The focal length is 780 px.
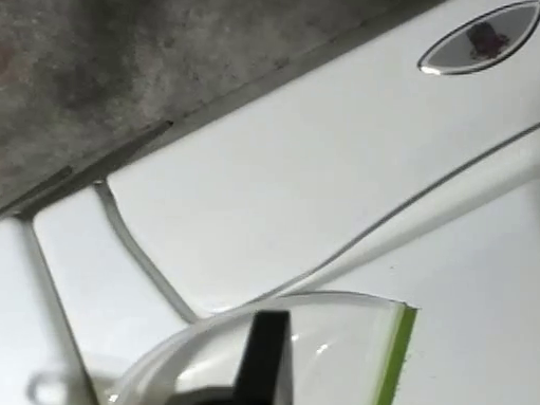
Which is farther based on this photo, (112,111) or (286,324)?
(112,111)

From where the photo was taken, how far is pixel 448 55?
1.758ft

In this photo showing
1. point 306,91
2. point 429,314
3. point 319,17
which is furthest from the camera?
point 319,17

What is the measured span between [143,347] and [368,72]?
0.805 ft

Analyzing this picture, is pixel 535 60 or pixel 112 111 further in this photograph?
pixel 112 111

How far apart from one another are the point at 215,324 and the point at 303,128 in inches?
5.85

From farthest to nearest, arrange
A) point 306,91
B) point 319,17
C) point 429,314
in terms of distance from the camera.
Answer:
point 319,17
point 306,91
point 429,314

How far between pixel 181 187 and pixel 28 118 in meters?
0.96

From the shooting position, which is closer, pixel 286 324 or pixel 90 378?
pixel 286 324

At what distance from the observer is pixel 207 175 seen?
0.55m

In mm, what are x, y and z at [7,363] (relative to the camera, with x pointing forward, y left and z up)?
(546, 177, -110)

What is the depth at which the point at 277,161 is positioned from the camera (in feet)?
1.79

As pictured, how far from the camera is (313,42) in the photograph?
1.39 meters

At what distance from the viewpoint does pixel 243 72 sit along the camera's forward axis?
140.1 centimetres

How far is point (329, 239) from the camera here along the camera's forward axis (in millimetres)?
524

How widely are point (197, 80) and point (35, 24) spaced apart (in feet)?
0.94

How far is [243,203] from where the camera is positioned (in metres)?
0.54

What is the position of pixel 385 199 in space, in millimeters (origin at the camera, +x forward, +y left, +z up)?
(522, -78, 2)

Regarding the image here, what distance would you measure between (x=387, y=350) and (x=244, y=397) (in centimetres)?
40.0

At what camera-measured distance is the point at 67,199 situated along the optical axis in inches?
22.67

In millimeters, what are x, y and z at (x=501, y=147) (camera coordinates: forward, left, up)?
(518, -158, 38)

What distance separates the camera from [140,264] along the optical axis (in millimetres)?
549

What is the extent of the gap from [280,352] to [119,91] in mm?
1325
